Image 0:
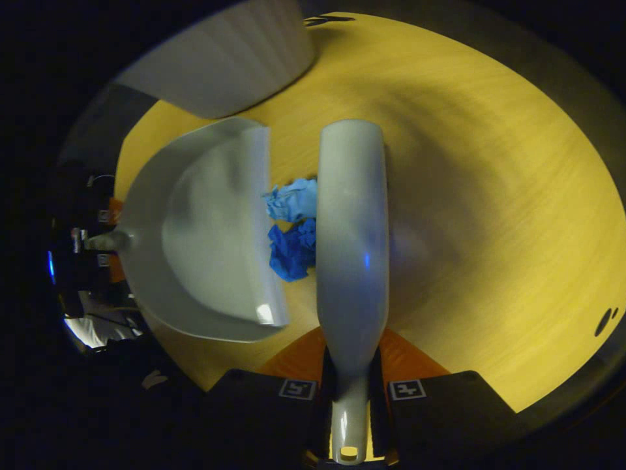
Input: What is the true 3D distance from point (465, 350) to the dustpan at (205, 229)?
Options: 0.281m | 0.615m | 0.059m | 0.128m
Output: 0.281m
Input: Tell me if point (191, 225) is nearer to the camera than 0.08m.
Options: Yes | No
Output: No
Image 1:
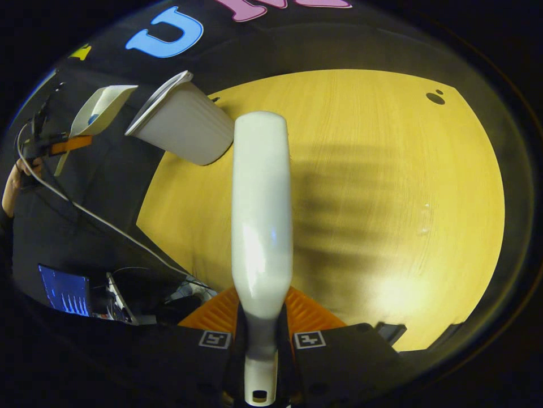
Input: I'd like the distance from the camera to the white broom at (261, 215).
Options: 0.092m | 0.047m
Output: 0.092m
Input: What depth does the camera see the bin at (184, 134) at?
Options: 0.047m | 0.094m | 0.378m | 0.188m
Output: 0.378m
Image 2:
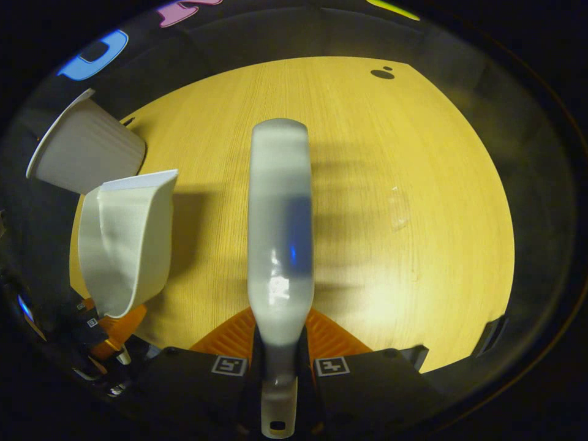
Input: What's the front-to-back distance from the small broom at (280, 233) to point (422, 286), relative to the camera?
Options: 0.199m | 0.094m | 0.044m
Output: 0.094m
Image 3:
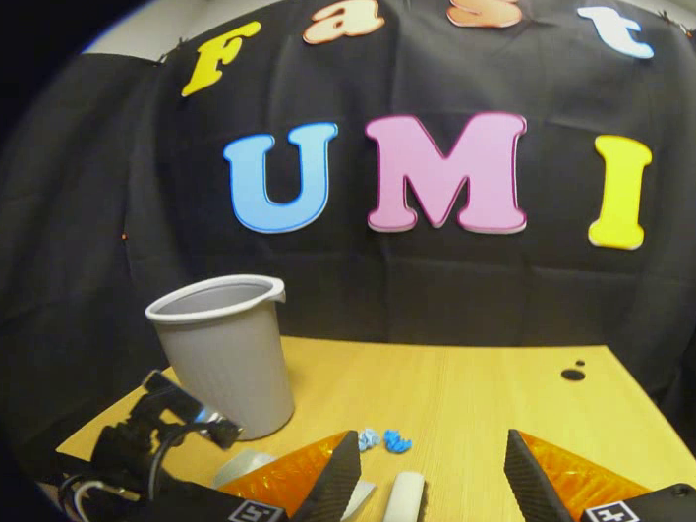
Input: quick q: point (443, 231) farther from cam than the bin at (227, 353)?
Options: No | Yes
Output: Yes
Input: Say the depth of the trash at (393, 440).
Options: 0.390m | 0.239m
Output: 0.390m
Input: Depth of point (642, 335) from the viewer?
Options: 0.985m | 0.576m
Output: 0.576m
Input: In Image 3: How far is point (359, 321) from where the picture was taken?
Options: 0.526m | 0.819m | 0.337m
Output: 0.819m
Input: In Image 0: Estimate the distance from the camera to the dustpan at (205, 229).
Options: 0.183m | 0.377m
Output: 0.183m
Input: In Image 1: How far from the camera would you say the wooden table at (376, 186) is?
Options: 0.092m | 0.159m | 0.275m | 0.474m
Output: 0.275m
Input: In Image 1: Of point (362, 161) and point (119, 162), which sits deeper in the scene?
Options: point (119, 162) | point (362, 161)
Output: point (119, 162)
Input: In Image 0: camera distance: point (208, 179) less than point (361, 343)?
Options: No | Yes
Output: No
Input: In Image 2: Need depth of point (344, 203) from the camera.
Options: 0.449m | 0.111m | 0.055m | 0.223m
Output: 0.223m
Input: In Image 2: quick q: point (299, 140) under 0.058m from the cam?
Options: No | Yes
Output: No
